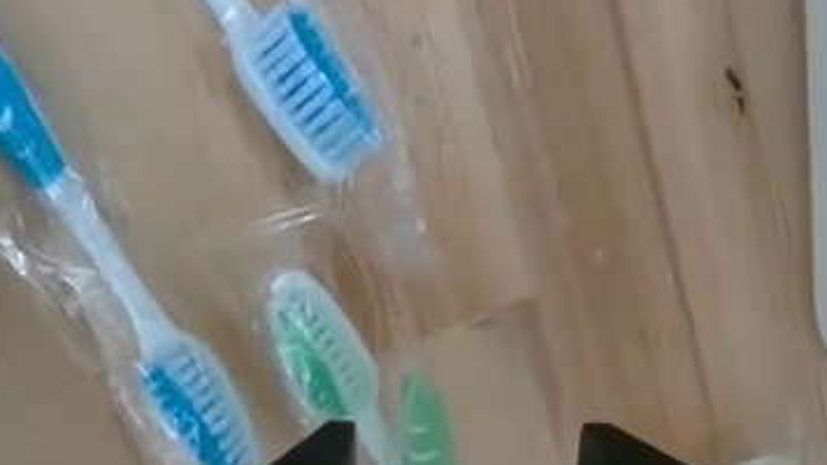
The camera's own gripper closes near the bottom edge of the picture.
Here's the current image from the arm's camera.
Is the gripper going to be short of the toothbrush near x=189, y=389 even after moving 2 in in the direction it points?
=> No
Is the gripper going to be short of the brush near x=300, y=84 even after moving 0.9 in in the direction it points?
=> Yes
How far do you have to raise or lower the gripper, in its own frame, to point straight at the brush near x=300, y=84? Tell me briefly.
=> Go 1.9 in up.
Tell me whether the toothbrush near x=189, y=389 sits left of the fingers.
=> Yes
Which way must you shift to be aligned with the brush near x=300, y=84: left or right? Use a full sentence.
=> To line up with the brush near x=300, y=84, the gripper must shift left.
